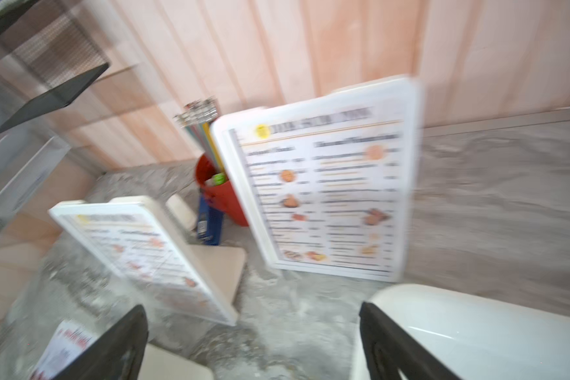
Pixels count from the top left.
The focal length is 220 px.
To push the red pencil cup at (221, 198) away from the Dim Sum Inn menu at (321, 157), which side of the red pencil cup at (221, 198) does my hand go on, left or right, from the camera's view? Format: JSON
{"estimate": "right"}
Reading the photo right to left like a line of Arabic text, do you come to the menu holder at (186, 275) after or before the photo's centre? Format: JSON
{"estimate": "after"}
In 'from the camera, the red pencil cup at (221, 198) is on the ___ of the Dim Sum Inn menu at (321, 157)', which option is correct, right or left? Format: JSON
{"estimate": "left"}
